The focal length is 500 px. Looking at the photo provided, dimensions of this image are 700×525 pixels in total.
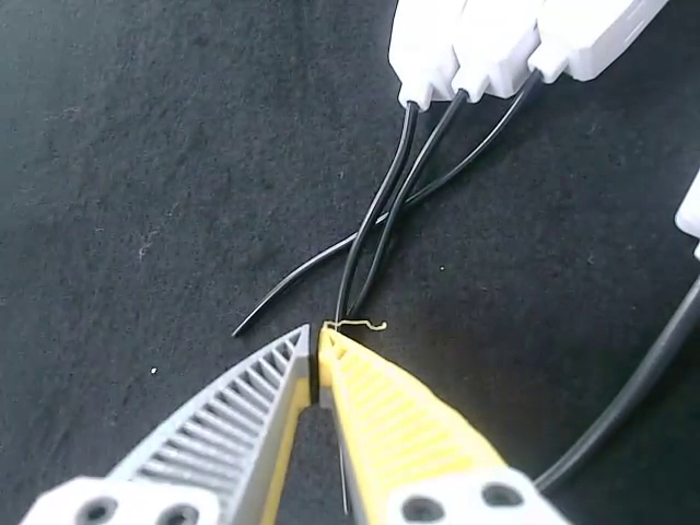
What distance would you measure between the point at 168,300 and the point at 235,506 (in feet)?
0.454

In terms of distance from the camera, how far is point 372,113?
18.8 cm

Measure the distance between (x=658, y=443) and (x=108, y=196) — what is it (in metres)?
0.226

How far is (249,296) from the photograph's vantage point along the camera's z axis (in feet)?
0.613

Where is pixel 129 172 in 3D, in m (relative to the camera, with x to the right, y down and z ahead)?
(-0.095, -0.039, 0.228)

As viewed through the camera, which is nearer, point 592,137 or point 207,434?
point 207,434

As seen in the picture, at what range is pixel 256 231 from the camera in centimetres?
19.4

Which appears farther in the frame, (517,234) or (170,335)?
(170,335)

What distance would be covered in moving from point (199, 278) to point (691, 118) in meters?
0.174

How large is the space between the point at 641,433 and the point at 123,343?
183mm

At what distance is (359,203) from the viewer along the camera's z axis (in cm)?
18.0

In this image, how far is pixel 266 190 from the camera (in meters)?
0.197

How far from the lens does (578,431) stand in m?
0.136

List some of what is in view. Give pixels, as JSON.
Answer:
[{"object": "thin black socket cord", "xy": [377, 219]}]

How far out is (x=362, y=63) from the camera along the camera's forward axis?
0.196 metres

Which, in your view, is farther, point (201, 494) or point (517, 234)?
point (517, 234)

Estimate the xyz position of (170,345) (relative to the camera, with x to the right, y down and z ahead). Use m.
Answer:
(-0.066, 0.035, 0.195)

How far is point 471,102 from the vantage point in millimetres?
163
